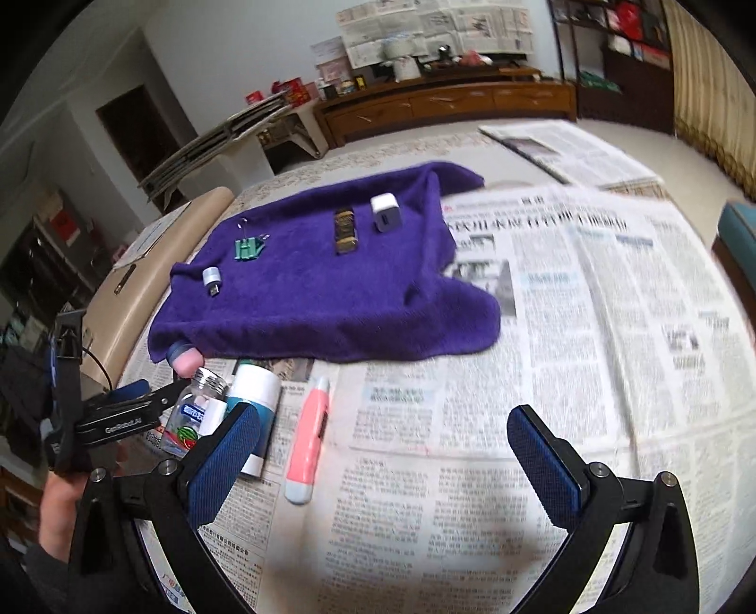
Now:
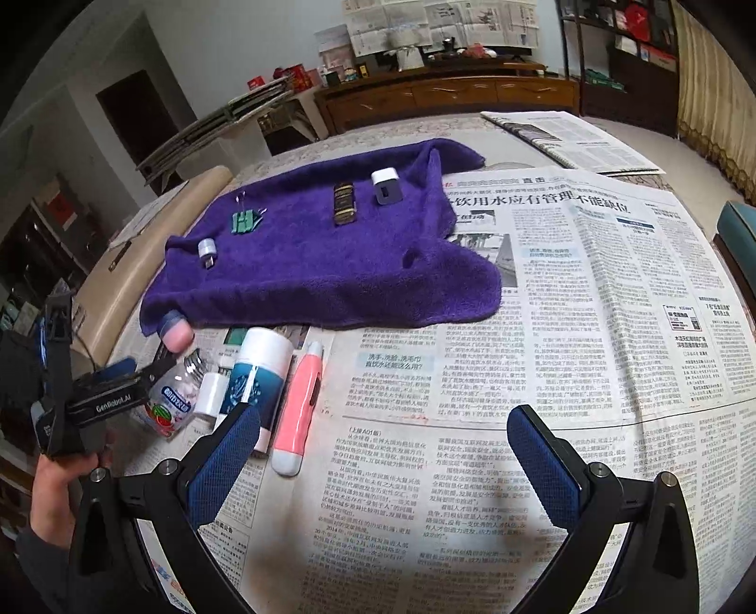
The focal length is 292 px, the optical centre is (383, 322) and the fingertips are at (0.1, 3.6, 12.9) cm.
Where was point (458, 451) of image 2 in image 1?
[458, 480]
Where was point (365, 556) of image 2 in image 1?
[372, 576]
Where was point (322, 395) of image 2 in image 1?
[329, 428]
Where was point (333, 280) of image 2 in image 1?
[336, 316]
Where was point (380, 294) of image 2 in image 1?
[382, 330]
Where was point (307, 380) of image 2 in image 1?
[315, 413]
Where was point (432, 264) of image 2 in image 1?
[432, 300]
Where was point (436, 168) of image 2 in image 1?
[435, 194]
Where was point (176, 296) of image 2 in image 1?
[183, 327]
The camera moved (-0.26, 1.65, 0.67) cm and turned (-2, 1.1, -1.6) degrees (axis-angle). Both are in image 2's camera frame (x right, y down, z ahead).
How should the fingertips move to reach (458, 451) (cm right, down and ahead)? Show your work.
In image 1: (458, 480)
Lens distortion: too large to triangulate
Estimated depth ≈ 13.8 cm
Right of the camera ≈ 3.9 cm
Down from the camera ≈ 6.7 cm
Offset = (right, down, depth) - fingertips = (3.9, 6.7, 13.8) - (0.1, 3.6, 12.9) = (3.8, 3.1, 0.9) cm
Would closing now pinch that exact spot? no
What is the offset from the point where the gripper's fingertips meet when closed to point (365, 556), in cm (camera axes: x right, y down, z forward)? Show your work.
In image 1: (372, 576)
Lens distortion: too large to triangulate
Estimated depth ≈ 11.5 cm
Right of the camera ≈ -1.0 cm
Down from the camera ≈ 12.1 cm
Offset = (right, down, depth) - fingertips = (-1.0, 12.1, 11.5) - (0.1, 3.6, 12.9) = (-1.1, 8.5, -1.4) cm
Would closing now pinch that exact spot? no
